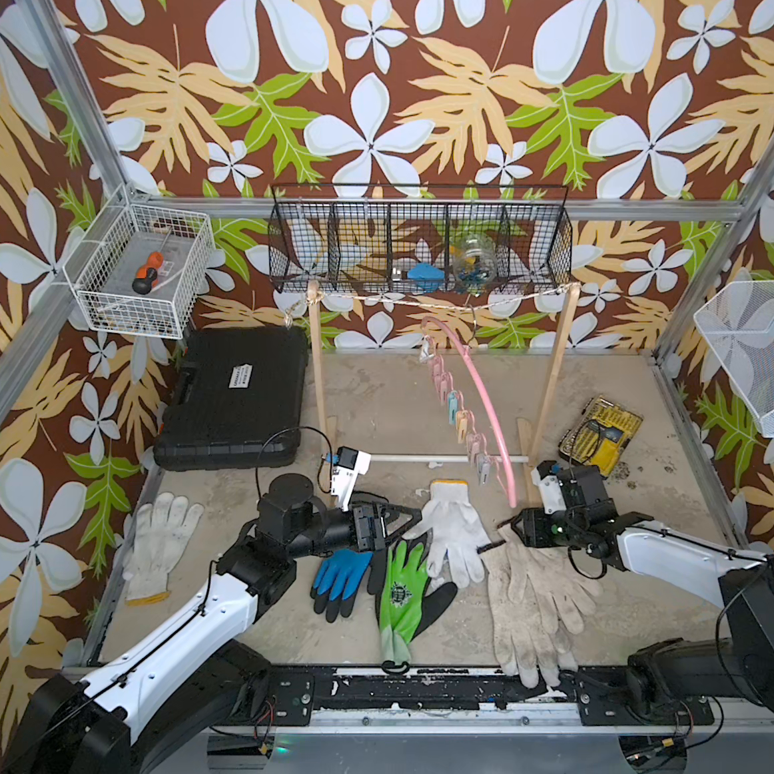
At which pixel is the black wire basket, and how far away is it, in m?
(393, 240), 0.994 m
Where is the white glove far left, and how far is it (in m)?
(163, 527), 0.936 m
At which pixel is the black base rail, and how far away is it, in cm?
(316, 697), 76.0 cm
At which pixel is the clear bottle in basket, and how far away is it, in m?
(478, 250), 0.939 m
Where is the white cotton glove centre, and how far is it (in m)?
(454, 532), 0.922 m
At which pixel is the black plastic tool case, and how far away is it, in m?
(236, 403), 1.042 m
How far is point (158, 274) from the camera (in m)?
0.855
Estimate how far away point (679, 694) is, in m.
0.612
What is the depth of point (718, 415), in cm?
106.2
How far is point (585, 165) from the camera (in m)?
0.903
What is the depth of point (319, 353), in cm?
75.2
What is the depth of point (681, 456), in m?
1.049
